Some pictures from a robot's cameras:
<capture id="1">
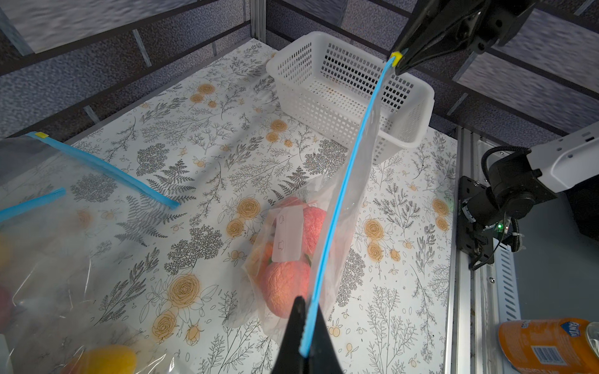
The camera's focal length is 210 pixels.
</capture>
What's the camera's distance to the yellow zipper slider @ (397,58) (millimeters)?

approx. 208 millimetres

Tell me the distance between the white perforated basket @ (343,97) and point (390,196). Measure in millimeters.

approx. 313 millimetres

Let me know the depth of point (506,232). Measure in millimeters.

approx. 403 millimetres

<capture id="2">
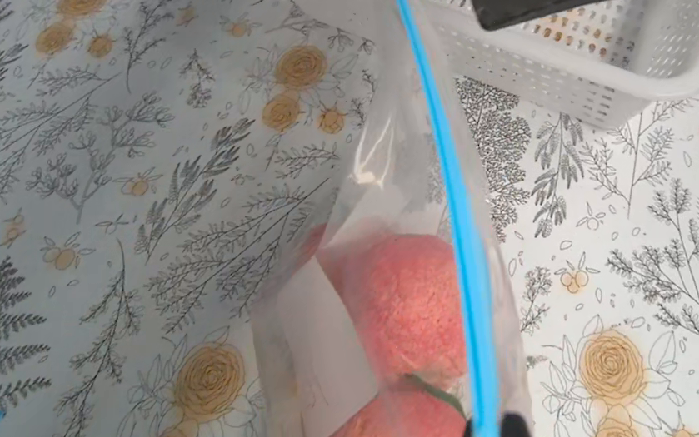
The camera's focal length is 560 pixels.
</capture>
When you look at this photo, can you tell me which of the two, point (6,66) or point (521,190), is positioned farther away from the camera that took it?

point (6,66)

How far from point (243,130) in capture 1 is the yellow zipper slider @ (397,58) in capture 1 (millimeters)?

approx. 346 millimetres

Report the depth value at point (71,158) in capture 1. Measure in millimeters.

approx. 358 millimetres

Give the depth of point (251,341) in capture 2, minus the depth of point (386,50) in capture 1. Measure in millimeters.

-230 millimetres

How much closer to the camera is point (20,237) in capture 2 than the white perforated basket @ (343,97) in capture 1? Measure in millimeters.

168 millimetres

